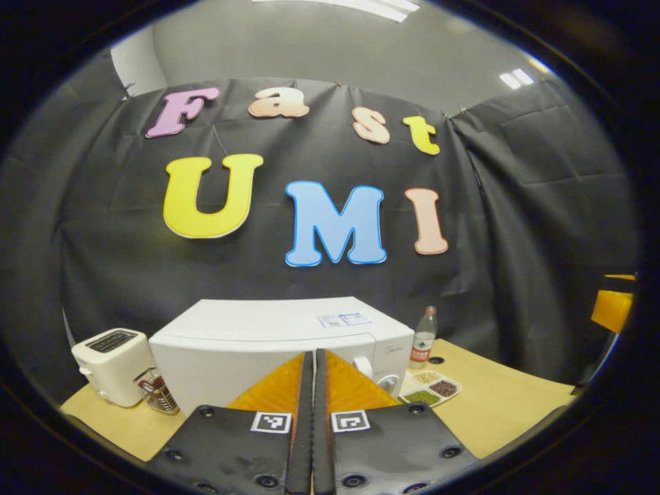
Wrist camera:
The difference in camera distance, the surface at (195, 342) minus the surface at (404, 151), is -26 inches.
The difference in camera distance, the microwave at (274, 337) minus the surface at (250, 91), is -16 inches.
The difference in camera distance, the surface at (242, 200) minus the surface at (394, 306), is -5 inches.
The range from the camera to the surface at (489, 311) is 35 inches.
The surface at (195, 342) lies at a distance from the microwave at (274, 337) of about 5 inches.
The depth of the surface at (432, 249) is 34 inches.
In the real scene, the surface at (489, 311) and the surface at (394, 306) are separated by 25 inches, point to point.
